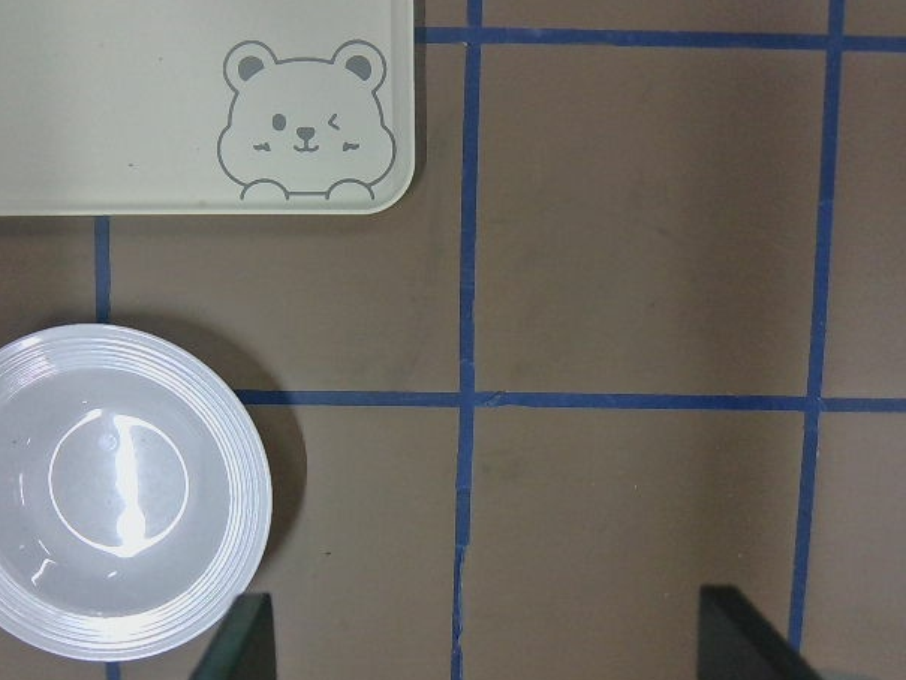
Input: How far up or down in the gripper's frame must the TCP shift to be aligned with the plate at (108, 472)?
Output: 5.8 centimeters down
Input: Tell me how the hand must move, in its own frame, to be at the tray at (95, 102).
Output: 23.0 centimeters left, 18.7 centimeters up and 31.3 centimeters forward
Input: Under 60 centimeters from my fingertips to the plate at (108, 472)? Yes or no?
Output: Yes
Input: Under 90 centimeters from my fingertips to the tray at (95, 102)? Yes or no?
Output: Yes
